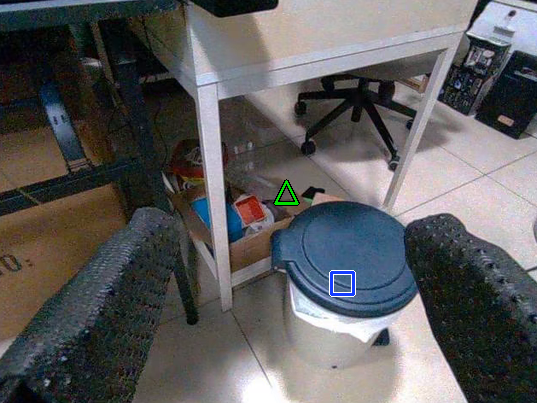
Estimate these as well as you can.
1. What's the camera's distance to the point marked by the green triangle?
Looks like 38.7 inches.
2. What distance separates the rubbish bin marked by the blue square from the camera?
Roughly 22.8 inches from the viewpoint.
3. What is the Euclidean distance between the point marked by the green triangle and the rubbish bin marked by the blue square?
17.4 inches or so.
